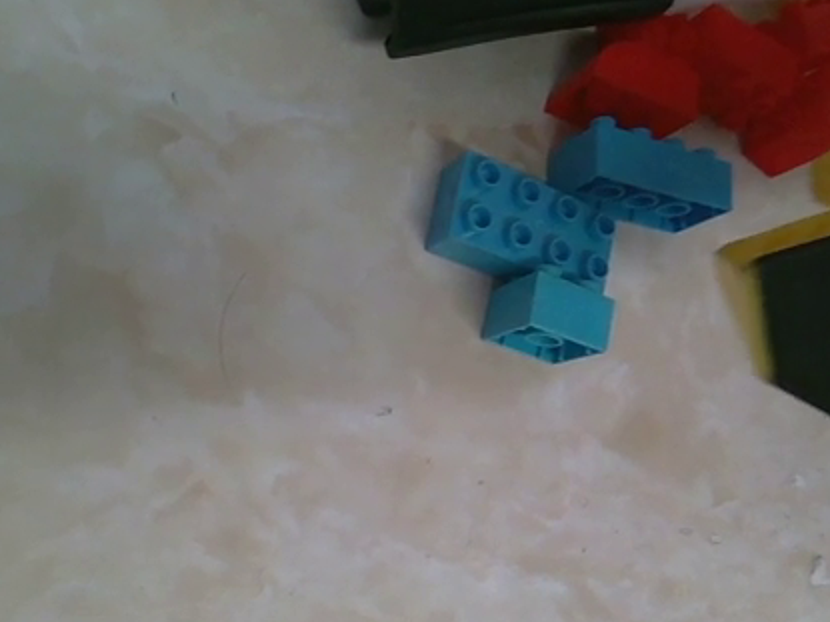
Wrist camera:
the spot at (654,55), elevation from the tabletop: 3.0 centimetres
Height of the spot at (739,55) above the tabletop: 2.9 centimetres
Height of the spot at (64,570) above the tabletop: 0.0 centimetres
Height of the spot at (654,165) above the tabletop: 3.1 centimetres
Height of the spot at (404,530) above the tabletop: 0.0 centimetres
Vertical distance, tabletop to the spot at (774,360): 10.0 centimetres
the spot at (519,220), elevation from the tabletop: 2.1 centimetres
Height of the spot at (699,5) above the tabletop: 2.9 centimetres
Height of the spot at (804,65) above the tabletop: 2.9 centimetres
